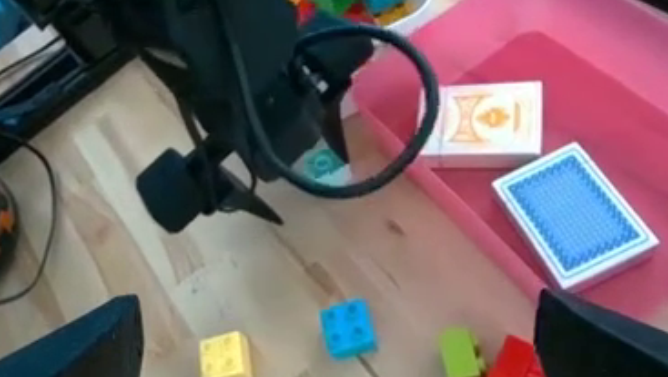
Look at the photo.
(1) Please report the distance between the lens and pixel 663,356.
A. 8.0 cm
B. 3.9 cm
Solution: A.
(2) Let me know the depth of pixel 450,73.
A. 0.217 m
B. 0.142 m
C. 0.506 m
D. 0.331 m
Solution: C.
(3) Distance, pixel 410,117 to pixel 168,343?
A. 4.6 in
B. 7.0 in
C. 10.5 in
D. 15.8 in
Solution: C.
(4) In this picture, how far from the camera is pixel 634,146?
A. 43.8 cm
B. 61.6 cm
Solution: A.
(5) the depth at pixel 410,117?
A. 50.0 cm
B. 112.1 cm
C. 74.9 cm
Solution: A.
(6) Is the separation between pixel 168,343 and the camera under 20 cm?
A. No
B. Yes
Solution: A.
